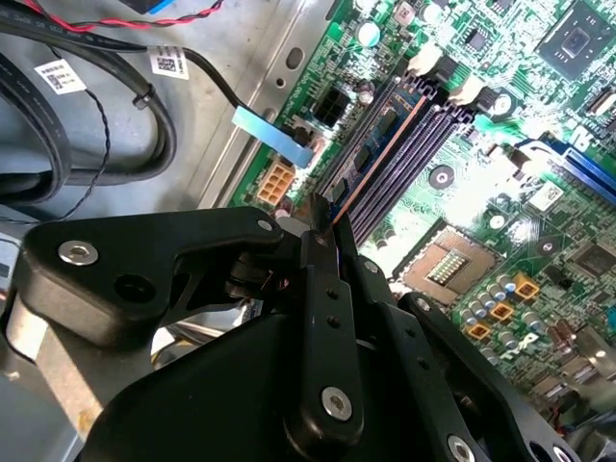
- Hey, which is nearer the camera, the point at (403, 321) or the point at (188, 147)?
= point at (403, 321)
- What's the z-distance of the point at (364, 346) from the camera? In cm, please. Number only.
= 9.1
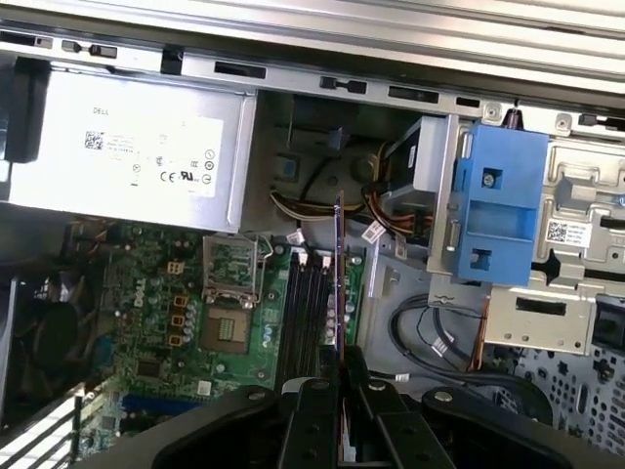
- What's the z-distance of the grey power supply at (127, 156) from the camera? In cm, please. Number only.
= 21.2
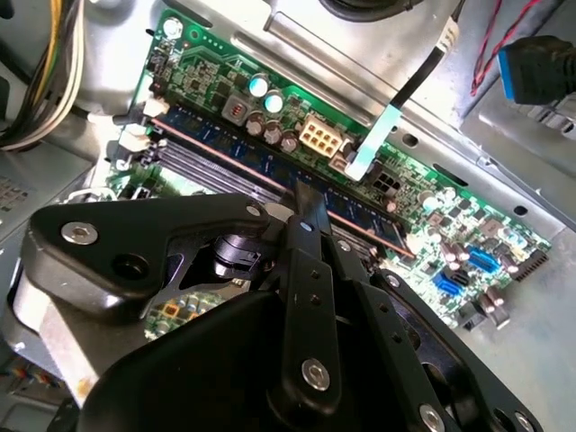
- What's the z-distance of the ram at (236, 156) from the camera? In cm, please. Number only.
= 15.4
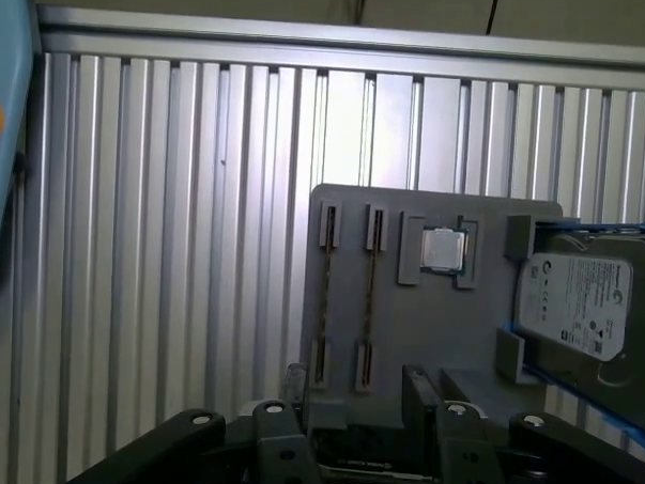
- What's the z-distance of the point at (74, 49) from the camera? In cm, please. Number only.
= 34.1
